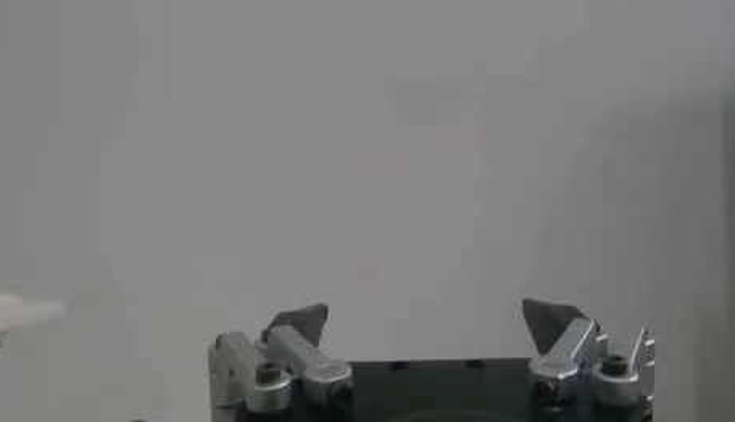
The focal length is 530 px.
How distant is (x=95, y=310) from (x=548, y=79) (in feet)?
1.601

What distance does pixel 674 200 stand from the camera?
21.35 inches

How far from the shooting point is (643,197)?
53.9cm

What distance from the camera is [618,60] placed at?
543 millimetres

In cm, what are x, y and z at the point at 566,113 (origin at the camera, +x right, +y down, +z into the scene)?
(20.8, -10.2, 53.7)

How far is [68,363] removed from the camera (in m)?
0.495

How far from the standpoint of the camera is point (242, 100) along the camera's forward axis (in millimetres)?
512

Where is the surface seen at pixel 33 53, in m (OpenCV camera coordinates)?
(-0.302, -0.142, 0.501)

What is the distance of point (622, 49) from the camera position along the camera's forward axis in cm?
54.4

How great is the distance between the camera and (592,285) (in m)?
0.531

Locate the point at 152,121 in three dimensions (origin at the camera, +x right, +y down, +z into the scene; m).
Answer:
(-0.198, -0.083, 0.507)

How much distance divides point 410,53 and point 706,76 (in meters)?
0.334

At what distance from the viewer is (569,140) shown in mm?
536

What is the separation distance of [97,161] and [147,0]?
0.156m

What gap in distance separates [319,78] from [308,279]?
0.194 meters

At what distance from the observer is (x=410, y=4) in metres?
0.526

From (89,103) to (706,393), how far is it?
679 mm

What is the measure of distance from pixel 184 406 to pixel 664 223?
0.511m
